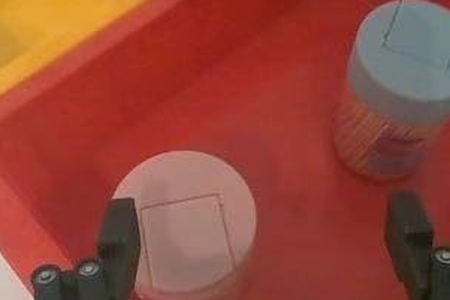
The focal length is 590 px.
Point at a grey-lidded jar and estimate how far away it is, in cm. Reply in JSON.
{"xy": [417, 54], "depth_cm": 22.9}
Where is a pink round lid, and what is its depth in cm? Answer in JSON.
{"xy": [195, 200], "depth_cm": 19.7}
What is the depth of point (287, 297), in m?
0.262
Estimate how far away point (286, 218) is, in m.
0.281
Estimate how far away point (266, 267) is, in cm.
26.9
